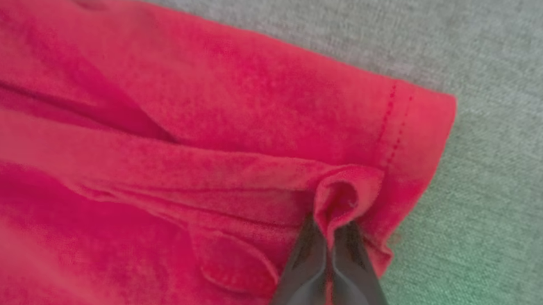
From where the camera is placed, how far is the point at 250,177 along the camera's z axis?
0.09 metres

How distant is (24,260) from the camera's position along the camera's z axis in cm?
10.9

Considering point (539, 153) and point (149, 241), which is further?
point (149, 241)

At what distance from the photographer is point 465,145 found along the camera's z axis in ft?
0.27

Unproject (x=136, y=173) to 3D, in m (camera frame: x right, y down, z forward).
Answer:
(-0.037, 0.006, 0.094)

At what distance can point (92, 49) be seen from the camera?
0.307ft

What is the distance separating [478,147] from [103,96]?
0.347 ft

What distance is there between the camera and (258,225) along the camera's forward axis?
0.300 ft

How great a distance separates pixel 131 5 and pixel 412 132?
0.08m

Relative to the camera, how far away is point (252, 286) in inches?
3.73

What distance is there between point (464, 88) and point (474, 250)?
0.05 metres

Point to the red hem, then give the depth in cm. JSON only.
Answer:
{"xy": [393, 119], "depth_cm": 8.0}

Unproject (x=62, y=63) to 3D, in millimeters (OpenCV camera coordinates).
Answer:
(-57, -24, 98)

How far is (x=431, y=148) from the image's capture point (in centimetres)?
7.9

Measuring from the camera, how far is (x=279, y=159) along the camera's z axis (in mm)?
87

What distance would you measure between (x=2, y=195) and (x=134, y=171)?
48mm

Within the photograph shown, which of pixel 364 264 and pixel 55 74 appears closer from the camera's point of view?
pixel 364 264
